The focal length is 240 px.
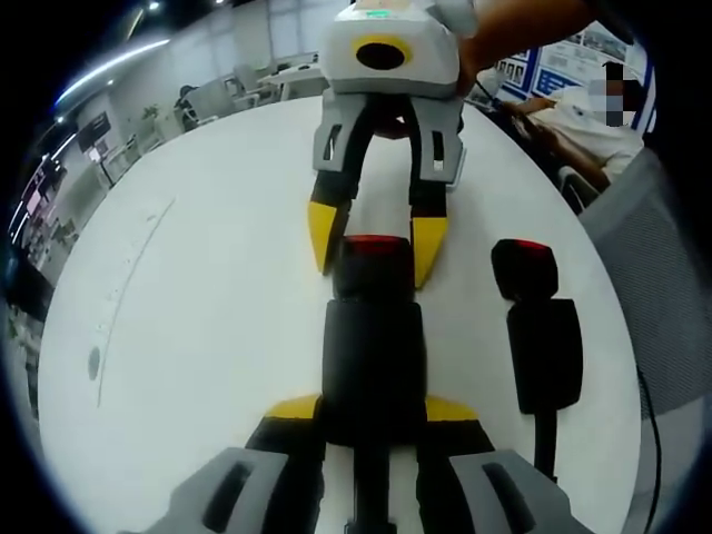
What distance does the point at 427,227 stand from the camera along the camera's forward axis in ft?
0.45

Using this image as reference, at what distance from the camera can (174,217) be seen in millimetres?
214

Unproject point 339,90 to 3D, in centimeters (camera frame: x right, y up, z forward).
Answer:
(-1.8, 13.3, 11.7)

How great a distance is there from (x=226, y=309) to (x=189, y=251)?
9.3 centimetres

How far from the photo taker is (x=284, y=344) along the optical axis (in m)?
0.14

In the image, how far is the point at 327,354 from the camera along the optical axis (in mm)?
113

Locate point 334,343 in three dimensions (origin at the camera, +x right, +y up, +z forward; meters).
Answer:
(-0.016, -0.028, 0.114)

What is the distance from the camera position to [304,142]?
0.951ft

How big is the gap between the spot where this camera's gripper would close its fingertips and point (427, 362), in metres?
0.04

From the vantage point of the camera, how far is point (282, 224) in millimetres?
196

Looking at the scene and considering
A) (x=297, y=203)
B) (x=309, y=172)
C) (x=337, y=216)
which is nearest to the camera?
(x=337, y=216)

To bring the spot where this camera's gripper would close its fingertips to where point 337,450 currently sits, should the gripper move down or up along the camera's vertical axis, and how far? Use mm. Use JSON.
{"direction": "down", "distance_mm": 32}

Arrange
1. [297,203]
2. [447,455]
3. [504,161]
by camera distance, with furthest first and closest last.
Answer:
[504,161] > [297,203] > [447,455]

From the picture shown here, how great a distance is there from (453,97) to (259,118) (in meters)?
0.50

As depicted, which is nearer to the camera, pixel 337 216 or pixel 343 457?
pixel 343 457

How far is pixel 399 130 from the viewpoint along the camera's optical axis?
0.531 ft

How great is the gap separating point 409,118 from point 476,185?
0.14 metres

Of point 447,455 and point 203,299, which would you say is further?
point 203,299

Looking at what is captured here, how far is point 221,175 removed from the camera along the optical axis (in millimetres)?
256

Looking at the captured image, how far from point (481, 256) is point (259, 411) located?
0.20 m

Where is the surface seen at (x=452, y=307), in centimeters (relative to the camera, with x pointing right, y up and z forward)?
(5.9, -1.4, 15.4)

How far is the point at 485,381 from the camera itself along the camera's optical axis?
0.415 feet

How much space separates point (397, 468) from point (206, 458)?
4.78 inches

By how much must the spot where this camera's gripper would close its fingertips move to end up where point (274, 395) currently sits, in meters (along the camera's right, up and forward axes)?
(-0.058, -0.006, 0.007)

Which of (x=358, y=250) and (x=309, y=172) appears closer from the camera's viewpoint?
(x=358, y=250)

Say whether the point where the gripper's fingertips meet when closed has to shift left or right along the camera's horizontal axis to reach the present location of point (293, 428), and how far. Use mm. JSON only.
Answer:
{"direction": "left", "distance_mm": 32}
